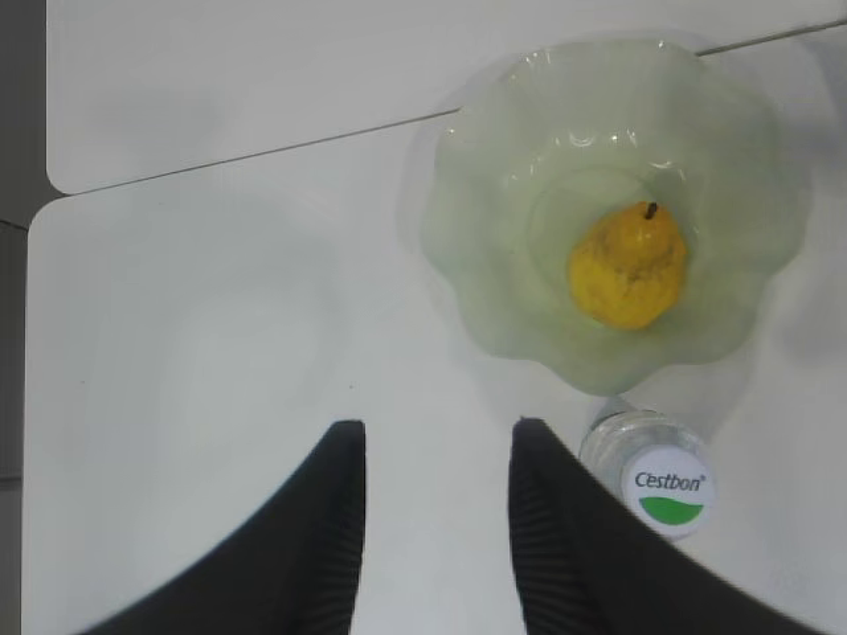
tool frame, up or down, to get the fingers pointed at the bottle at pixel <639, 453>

down

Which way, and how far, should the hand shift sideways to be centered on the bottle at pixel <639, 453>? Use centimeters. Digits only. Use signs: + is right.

+7.7

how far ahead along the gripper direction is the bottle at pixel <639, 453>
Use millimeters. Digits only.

105

